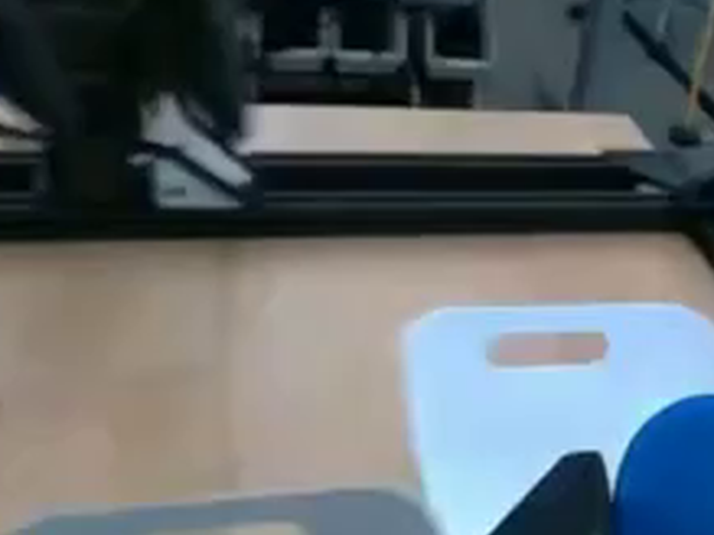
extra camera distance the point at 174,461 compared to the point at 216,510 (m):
0.130
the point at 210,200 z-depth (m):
0.638
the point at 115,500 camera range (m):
0.462
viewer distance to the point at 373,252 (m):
0.636
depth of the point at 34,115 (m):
0.353
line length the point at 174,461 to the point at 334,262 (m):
0.178
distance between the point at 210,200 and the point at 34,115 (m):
0.286
